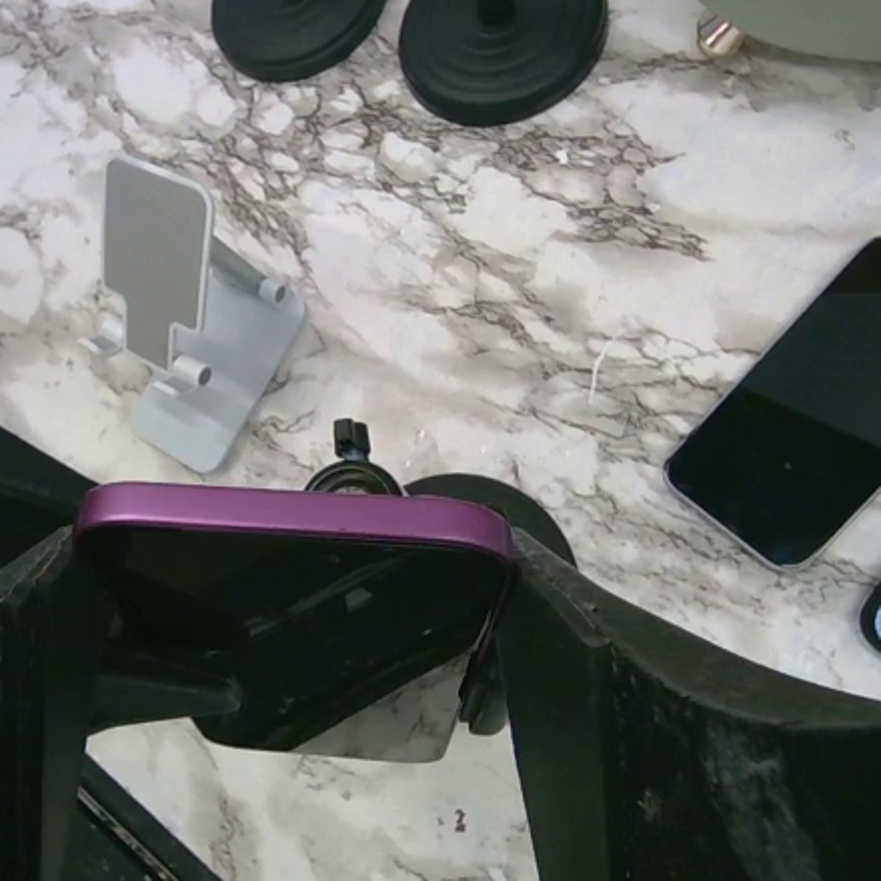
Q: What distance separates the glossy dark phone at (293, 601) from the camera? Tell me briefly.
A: About 0.133 m from the camera.
